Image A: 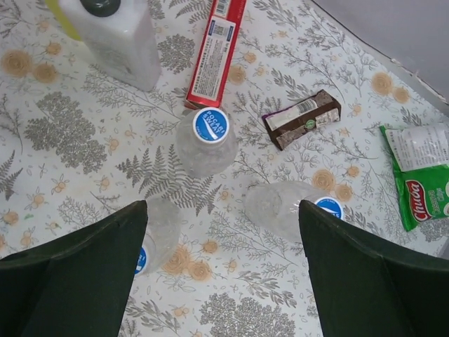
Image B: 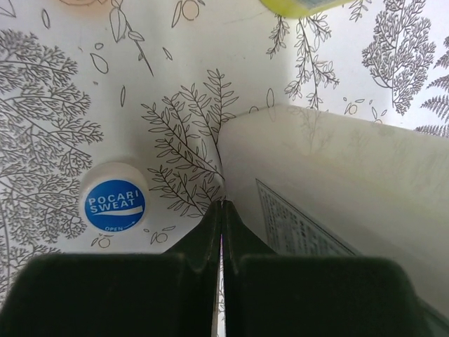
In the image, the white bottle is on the right.
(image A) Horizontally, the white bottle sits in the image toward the left.
